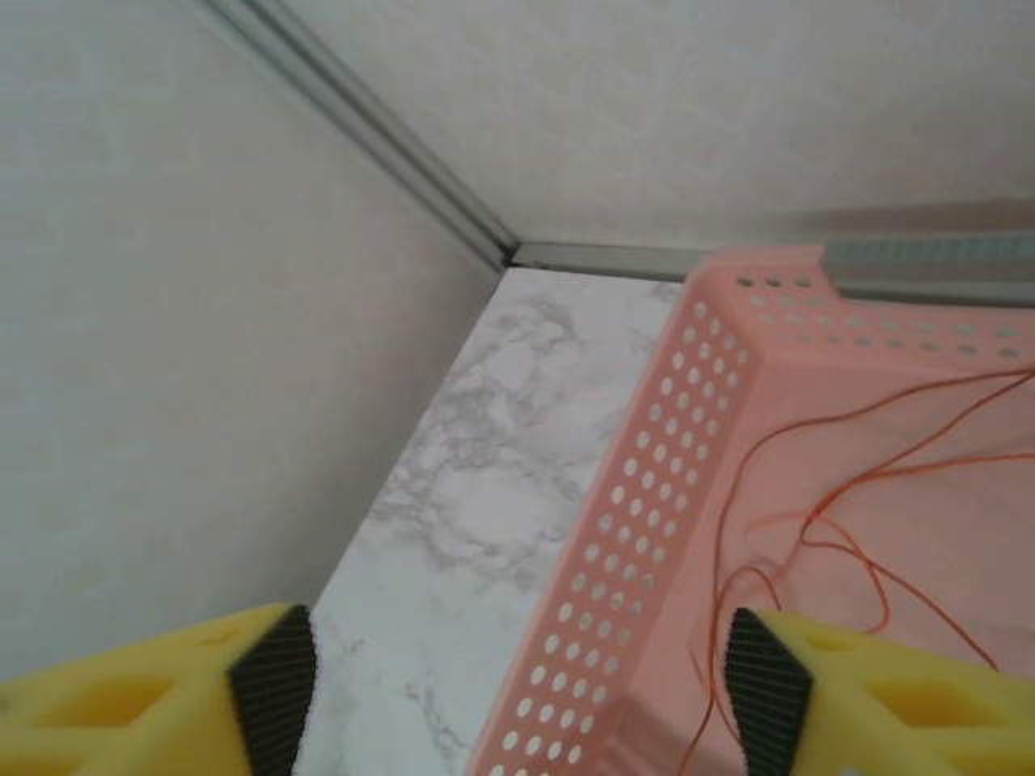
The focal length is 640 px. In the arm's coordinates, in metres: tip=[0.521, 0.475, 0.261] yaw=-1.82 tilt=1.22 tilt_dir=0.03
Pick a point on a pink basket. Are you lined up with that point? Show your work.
Pink basket: pixel (647, 535)
Where the gripper would land, going straight down: below the picture
Error right in the picture ~ -0.070 m
Error up in the picture ~ 0.113 m
Picture right, in the arm's axes = (cos(yaw), sin(yaw)) = (cos(-1.82), sin(-1.82)) = (-0.247, -0.969)
Picture up, in the arm's axes = (-sin(yaw), cos(yaw)) = (0.969, -0.247)
Move = error right * picture right + error up * picture up = -0.070 * (-0.247, -0.969) + 0.113 * (0.969, -0.247) = (0.127, 0.040) m
Target = tip + move = (0.521, 0.475) + (0.127, 0.040) = (0.648, 0.515) m
Length of the move = sqrt(0.127**2 + 0.040**2) = 0.133 m
Lined up (within 0.02 m)? 0.133 >= 0.02, so no
